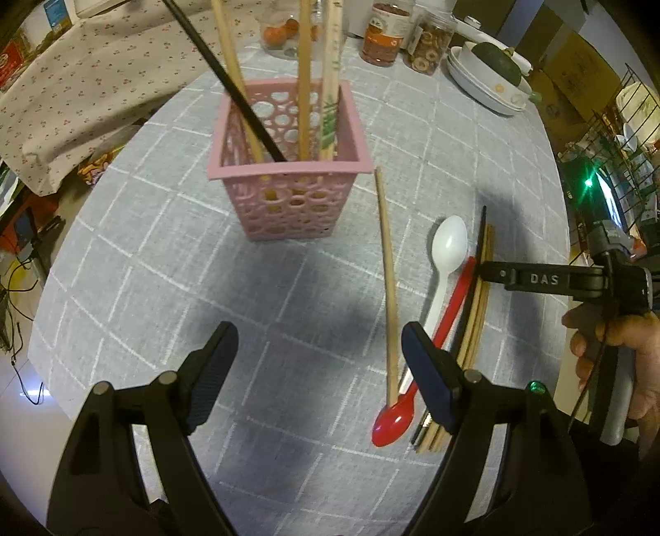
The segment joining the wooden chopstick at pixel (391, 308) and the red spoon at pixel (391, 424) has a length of 9.4 centimeters.
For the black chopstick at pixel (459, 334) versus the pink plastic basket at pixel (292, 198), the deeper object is the black chopstick.
